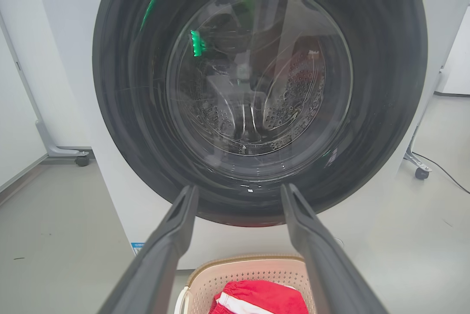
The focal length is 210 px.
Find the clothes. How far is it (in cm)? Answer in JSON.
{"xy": [262, 296], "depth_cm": 37.8}
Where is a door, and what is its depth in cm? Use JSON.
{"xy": [131, 109], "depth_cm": 29.5}
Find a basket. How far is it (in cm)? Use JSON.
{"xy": [244, 265], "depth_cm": 41.5}
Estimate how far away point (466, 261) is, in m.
0.555
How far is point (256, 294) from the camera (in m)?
0.381
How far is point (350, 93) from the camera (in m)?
0.314
